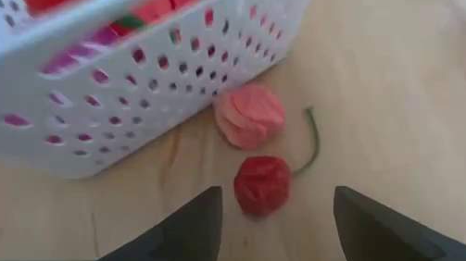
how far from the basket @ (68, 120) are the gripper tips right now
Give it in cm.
7.6 cm
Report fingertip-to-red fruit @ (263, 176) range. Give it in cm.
1.4 cm
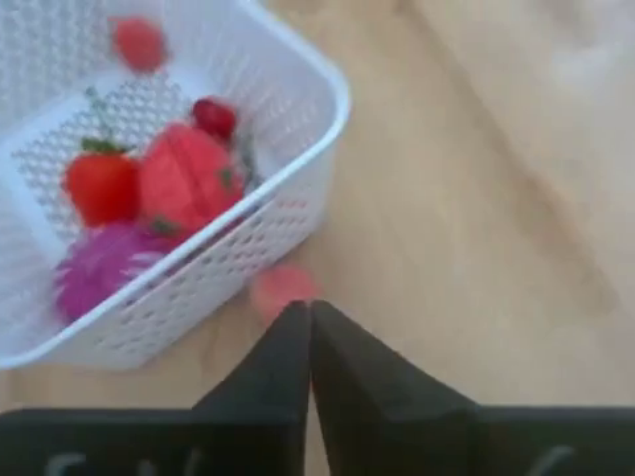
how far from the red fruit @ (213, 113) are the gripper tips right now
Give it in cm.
14.8 cm
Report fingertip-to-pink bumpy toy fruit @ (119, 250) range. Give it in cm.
10.9 cm
